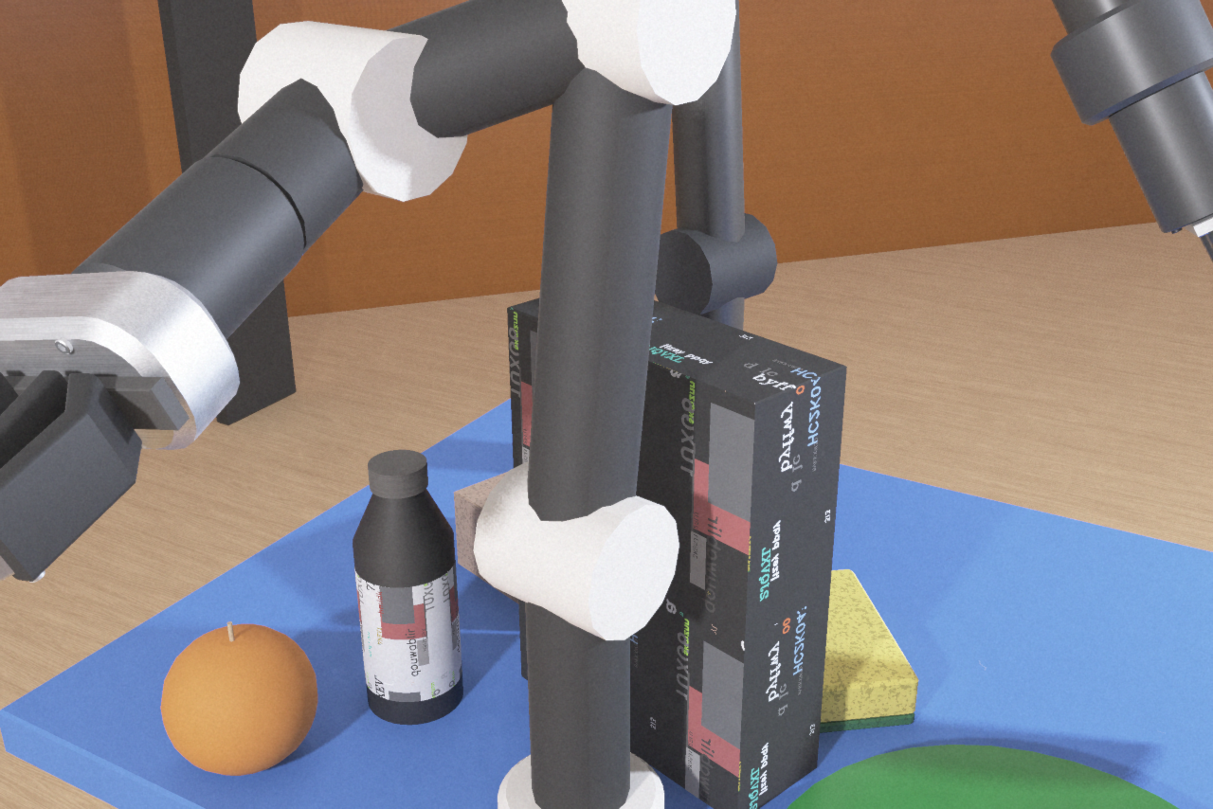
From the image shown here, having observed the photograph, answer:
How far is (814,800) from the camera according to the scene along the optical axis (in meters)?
0.617

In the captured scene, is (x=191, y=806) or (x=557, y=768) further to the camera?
(x=191, y=806)

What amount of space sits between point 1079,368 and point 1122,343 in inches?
9.31

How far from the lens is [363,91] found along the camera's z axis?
0.444 m

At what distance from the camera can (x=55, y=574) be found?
235.4 centimetres

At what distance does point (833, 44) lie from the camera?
3.793 meters

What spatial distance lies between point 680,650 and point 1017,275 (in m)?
3.535

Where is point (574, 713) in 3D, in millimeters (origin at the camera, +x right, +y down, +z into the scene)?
(-14, 132, 551)

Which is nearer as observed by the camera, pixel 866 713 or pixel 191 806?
pixel 191 806

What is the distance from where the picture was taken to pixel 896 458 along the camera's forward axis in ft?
9.087

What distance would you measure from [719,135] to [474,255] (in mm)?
2904

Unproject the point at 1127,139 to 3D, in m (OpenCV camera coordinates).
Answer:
(0.249, -0.127, 0.618)

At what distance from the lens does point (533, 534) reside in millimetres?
521

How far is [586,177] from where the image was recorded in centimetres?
47.4

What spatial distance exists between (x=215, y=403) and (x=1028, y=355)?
10.390 ft

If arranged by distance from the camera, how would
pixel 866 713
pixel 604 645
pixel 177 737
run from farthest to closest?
pixel 866 713
pixel 177 737
pixel 604 645

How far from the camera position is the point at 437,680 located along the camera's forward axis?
688mm
